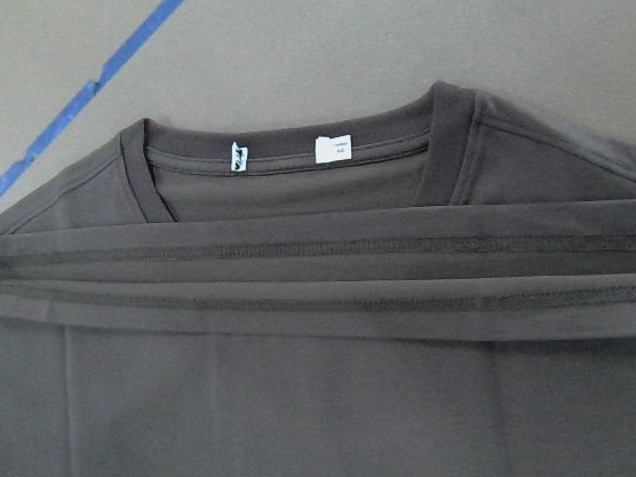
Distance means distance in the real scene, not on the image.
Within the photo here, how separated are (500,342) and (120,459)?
23.3 cm

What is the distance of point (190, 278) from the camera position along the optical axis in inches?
11.75

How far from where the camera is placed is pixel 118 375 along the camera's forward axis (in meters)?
0.320

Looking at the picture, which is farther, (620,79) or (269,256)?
(269,256)

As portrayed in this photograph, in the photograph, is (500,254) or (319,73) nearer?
(500,254)

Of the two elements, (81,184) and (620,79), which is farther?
(81,184)

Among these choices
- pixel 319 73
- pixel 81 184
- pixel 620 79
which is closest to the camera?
pixel 620 79

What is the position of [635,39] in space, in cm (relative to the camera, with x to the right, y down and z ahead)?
(13.5, -8.5, 22.1)

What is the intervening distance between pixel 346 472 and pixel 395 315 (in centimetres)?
8.6

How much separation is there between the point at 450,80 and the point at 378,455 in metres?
0.187

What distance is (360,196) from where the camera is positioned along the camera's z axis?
26.6 centimetres

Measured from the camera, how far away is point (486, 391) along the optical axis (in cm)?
24.4

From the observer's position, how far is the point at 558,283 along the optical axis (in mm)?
231

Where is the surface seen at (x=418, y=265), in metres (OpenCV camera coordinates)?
(0.049, 0.013, 0.256)

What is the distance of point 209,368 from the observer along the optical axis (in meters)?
0.295

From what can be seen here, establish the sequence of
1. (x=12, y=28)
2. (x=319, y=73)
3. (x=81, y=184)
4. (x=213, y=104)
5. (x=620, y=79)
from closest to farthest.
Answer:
(x=620, y=79)
(x=319, y=73)
(x=213, y=104)
(x=81, y=184)
(x=12, y=28)

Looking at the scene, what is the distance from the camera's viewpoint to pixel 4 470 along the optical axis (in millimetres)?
356

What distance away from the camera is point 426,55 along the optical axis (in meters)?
0.253

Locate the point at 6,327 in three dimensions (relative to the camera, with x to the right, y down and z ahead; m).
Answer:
(-0.204, 0.059, 0.353)

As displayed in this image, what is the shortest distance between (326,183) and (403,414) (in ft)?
0.400

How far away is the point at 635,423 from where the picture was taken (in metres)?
0.221

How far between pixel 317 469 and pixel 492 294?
0.420 feet

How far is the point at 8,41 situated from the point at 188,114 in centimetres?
14.7
